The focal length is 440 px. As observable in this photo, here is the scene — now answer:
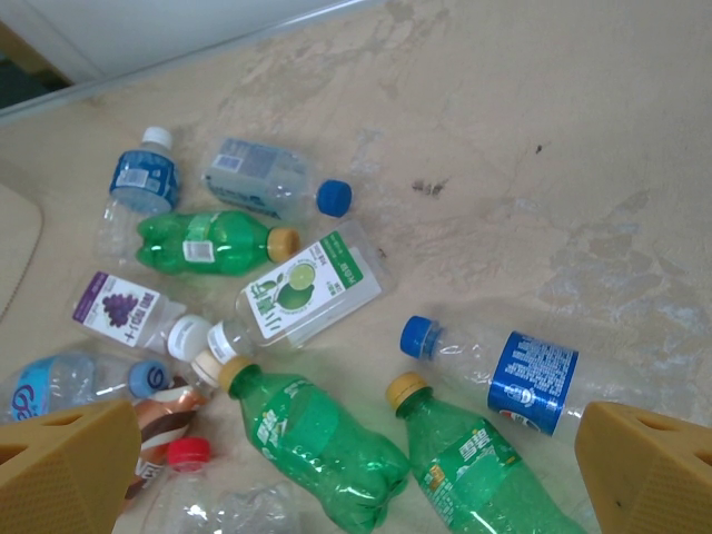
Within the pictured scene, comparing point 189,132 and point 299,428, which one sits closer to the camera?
point 299,428

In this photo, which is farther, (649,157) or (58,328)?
(58,328)

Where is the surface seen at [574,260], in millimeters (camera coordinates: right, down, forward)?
(168, -3, 330)

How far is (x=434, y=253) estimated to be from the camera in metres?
0.37

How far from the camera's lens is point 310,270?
35.4 centimetres

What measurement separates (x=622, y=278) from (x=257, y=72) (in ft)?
1.50

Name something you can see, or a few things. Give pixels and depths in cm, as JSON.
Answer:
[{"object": "blue-capped bottle", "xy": [523, 384], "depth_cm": 26.0}]

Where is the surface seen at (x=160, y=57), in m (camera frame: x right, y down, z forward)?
(-0.312, -0.335, 0.704)

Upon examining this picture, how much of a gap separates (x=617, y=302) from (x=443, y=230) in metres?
0.14

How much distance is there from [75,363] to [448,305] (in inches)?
13.22

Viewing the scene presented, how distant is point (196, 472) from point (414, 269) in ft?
0.81

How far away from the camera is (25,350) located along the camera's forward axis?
19.02 inches

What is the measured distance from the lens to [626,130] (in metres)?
0.36

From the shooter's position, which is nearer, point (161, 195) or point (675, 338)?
point (675, 338)

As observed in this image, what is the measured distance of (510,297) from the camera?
336 millimetres

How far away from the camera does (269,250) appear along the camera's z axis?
374 mm

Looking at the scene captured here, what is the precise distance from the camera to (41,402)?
38.6 cm

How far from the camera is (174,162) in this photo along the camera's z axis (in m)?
0.48
